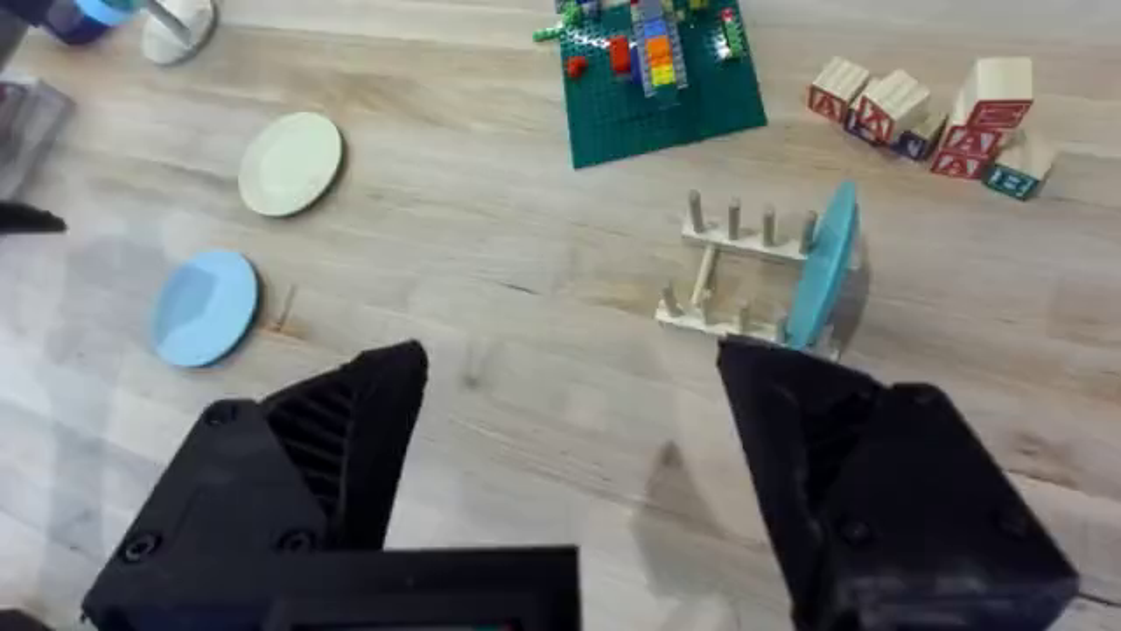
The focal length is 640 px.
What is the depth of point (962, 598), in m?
0.099
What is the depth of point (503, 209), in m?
0.549
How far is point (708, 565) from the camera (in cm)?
41.6
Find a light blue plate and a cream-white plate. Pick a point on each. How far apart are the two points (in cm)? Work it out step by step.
Light blue plate: at (207, 297), depth: about 60.1 cm
Cream-white plate: at (293, 156), depth: about 63.1 cm
Offset in the image plane: about 15.5 cm
Depth offset = 63.1 - 60.1 = 3.0 cm
Distance = sqrt(offset in the image plane^2 + depth offset^2) = sqrt(15.5^2 + 3.0^2) = 15.8 cm
